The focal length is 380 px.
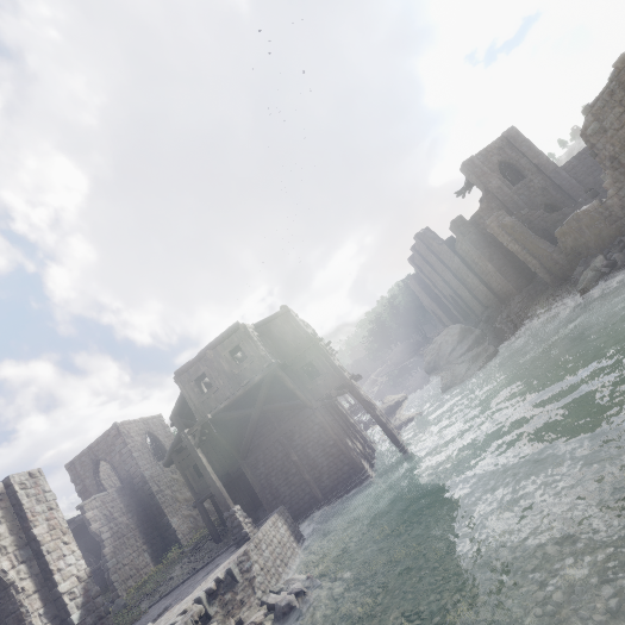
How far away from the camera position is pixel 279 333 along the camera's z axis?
21923mm

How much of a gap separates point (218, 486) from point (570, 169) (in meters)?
40.3

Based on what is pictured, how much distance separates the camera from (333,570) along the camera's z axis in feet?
35.9

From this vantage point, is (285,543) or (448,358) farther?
(448,358)

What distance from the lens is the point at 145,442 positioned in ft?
104

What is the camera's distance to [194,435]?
70.6ft

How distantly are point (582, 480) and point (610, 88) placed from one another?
18.7 meters

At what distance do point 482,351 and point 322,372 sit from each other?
767 inches

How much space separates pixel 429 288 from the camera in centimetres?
6108

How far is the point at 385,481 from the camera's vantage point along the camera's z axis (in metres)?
17.0

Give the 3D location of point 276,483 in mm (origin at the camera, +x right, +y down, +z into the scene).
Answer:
(-1913, 9067, 19943)

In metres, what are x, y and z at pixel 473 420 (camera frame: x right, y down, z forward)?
(7.05, 4.80, 16.97)

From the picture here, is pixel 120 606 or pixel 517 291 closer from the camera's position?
pixel 120 606

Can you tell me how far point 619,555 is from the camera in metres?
5.27

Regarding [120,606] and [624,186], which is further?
[624,186]

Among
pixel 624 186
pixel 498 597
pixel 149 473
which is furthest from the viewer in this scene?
pixel 149 473

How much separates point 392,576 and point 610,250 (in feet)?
76.4

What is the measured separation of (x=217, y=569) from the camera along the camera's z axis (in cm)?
1274

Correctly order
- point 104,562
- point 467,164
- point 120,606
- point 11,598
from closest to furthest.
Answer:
point 11,598 < point 120,606 < point 104,562 < point 467,164

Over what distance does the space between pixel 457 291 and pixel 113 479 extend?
141ft

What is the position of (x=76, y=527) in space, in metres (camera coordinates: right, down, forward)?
(-15.83, 14.48, 24.91)

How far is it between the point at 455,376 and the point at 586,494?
27.0 meters

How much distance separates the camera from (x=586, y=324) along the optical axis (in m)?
18.6
